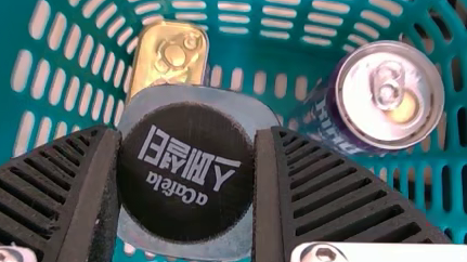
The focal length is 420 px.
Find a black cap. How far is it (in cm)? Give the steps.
Pixel: (185, 167)
Edges: (185, 102), (185, 241)
Span in the image = 241 − 102 = 139 px
Physical span ≈ 3.8 cm
Depth = focal length × physical span ÷ span in the image = 420 × 3.8 ÷ 139 = 11.5 cm
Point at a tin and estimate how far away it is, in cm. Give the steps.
Pixel: (172, 48)
Edges: (134, 61), (206, 61)
Span in the image = 206 − 134 = 72 px
Physical span ≈ 5.5 cm
Depth = focal length × physical span ÷ span in the image = 420 × 5.5 ÷ 72 = 32.1 cm
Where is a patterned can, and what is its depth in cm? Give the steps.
Pixel: (380, 102)
Edges: (336, 67), (415, 143)
Span in the image = √((415 − 336)² + (143 − 67)²) = 110 px
Physical span ≈ 5.3 cm
Depth = focal length × physical span ÷ span in the image = 420 × 5.3 ÷ 110 = 20.2 cm
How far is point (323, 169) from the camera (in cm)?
10.4
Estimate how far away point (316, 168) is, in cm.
10.3
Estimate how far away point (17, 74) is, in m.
0.212
